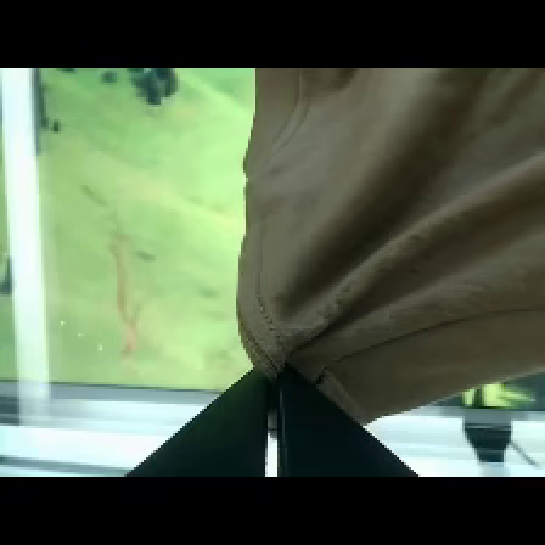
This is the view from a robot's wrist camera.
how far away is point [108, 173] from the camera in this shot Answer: It's 29.0 centimetres away.
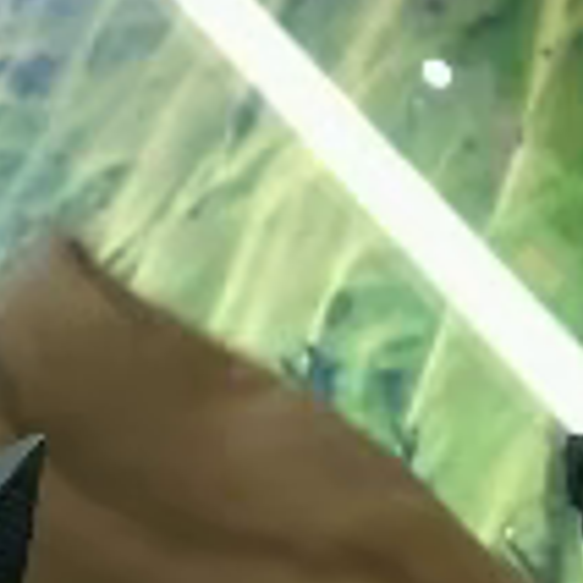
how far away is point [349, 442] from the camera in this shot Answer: It's 42.3 centimetres away.
